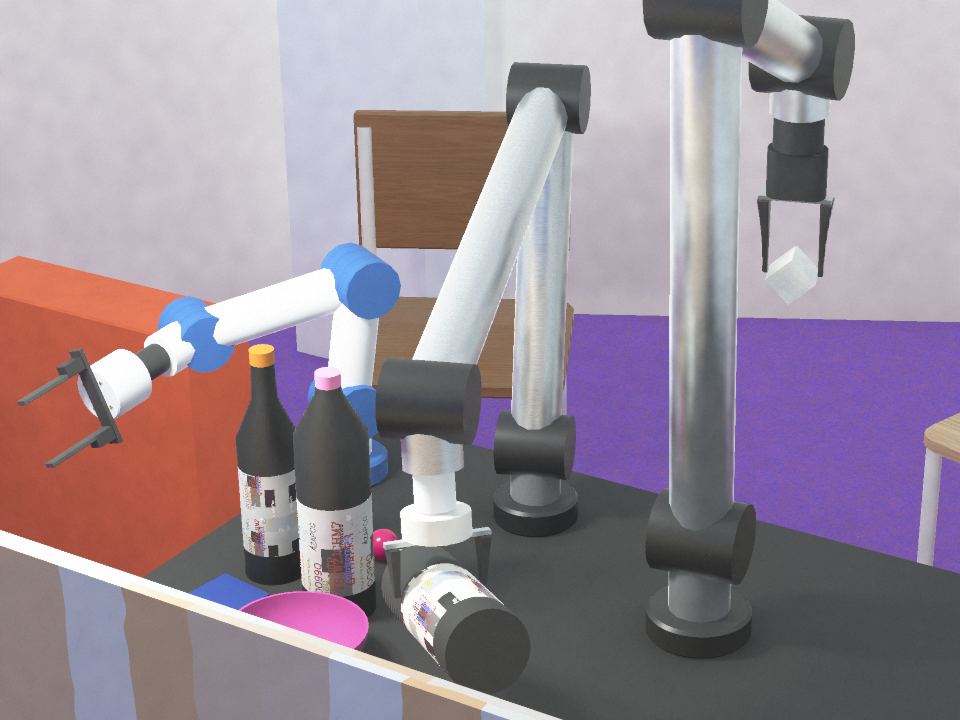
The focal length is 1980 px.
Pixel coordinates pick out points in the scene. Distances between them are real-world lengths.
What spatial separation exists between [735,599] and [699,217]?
51.1cm

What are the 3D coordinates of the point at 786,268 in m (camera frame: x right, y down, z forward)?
(0.379, -0.113, 2.450)

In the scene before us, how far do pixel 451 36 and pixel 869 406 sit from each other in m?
1.279

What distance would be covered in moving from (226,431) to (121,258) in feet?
5.792

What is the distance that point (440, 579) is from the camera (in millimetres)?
2025

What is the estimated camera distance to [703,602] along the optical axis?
2271 millimetres

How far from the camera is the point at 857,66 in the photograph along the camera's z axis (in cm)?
477.4

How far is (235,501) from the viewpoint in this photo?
3.580m

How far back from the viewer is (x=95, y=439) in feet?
8.270

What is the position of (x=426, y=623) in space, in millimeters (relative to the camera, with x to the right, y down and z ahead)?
(-53, 263, 1982)

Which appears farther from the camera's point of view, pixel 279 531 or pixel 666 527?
pixel 279 531

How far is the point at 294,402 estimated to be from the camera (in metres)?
4.643

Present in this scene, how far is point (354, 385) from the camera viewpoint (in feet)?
8.629

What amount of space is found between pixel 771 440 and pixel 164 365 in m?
2.114

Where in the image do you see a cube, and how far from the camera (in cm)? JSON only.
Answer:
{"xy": [792, 275], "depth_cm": 245.2}

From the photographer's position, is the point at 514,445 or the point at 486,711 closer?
the point at 486,711

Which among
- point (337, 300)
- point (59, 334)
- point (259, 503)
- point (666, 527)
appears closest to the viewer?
point (666, 527)

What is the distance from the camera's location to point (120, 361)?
2540 mm
